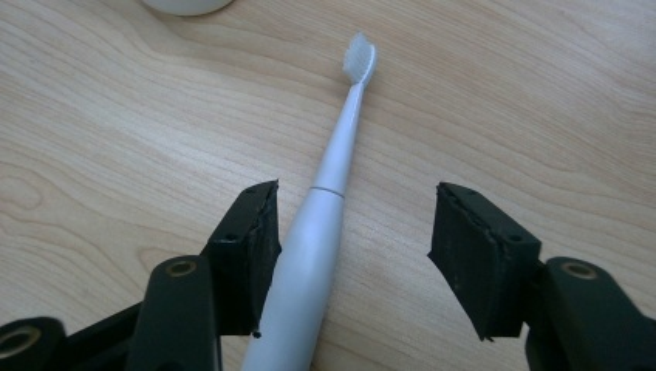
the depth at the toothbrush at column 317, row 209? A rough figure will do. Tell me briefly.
From the lens, the toothbrush at column 317, row 209 is about 14 centimeters away.
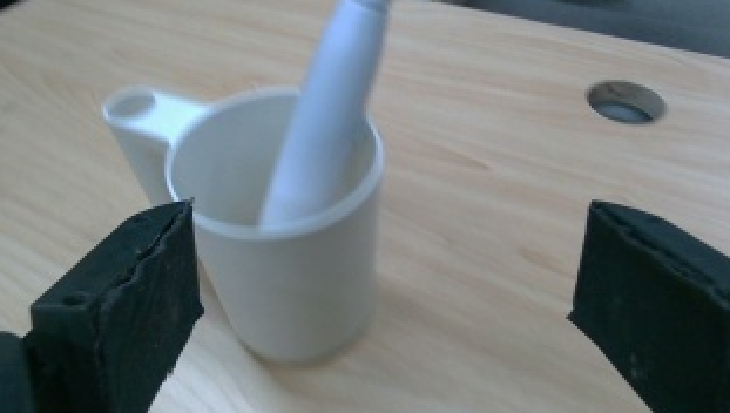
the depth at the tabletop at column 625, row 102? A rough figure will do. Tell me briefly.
From the lens, the tabletop at column 625, row 102 is about 36 centimeters away.
